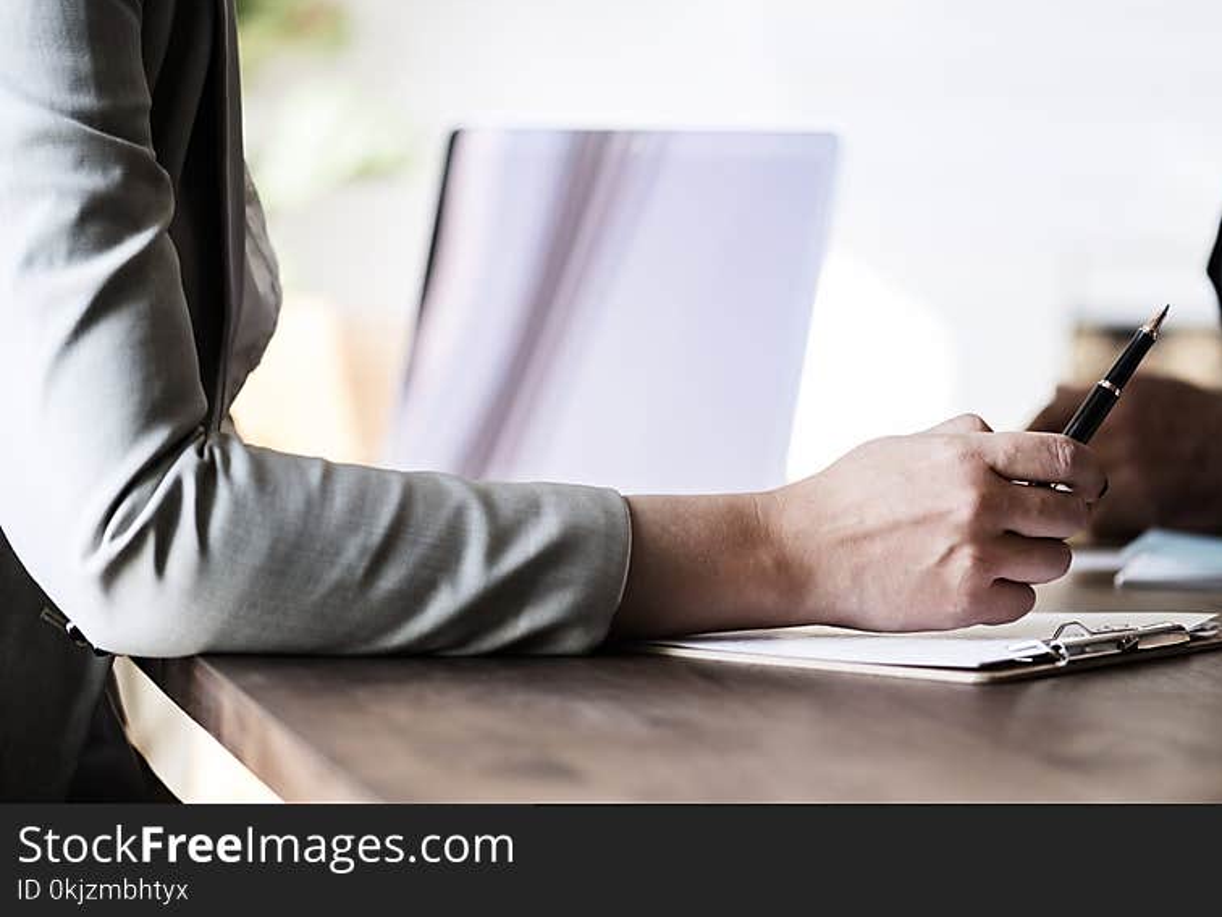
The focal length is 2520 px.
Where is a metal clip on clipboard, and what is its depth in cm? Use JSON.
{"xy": [1119, 639], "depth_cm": 129.3}
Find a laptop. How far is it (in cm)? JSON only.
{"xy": [616, 308], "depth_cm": 169.2}
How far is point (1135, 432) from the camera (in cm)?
203.4
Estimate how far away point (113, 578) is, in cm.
117.6
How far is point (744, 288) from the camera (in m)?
1.62
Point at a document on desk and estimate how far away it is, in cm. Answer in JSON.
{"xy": [923, 646], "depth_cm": 127.0}
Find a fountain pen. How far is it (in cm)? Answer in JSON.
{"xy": [1112, 382], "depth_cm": 132.7}
